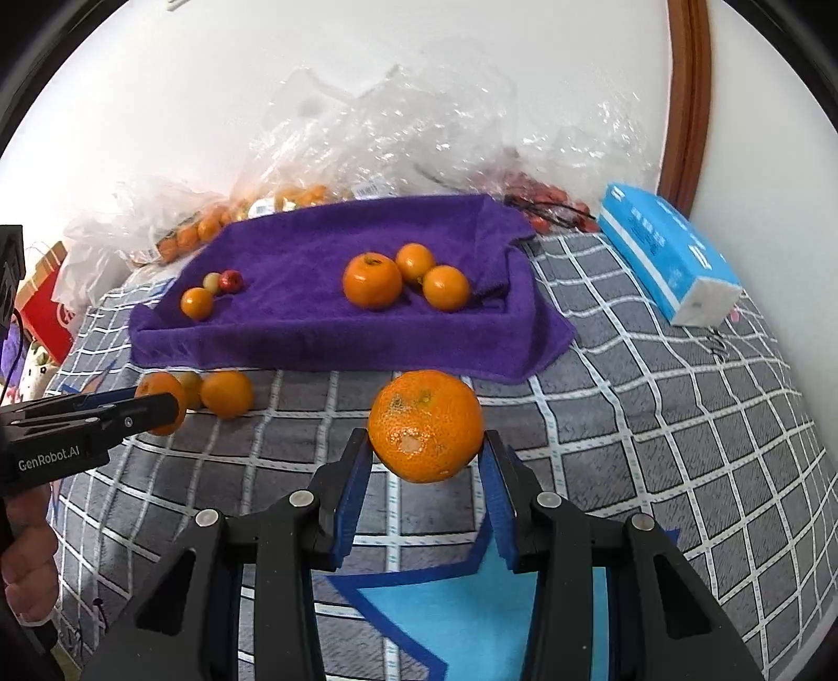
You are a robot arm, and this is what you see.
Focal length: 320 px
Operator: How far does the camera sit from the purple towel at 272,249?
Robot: About 328 millimetres.
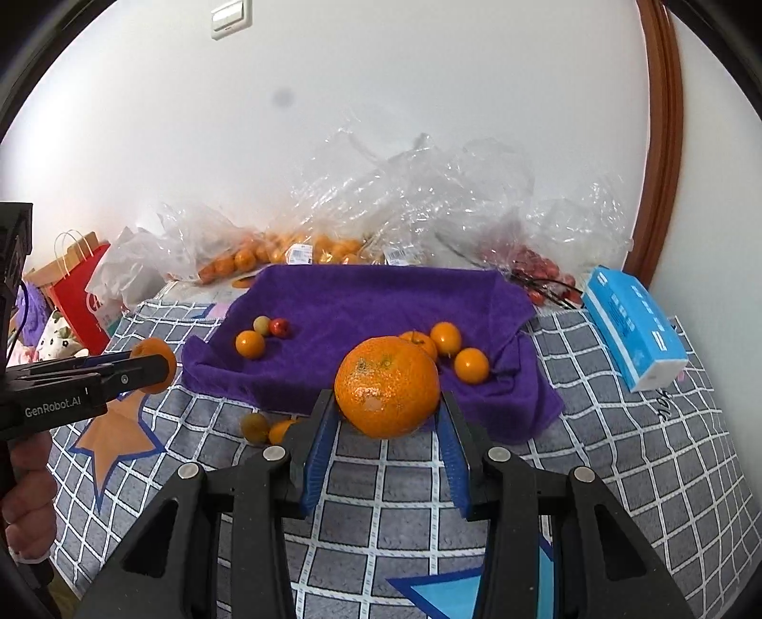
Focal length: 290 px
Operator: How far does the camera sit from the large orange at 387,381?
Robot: About 102 millimetres.
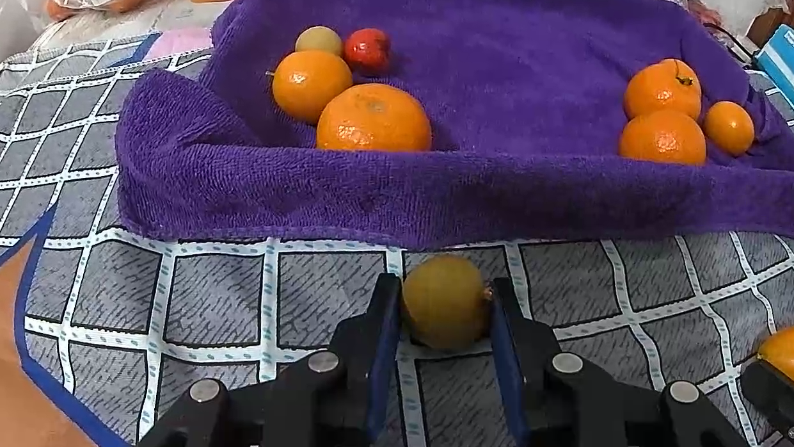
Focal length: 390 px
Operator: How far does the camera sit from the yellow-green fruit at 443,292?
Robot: About 106 millimetres.
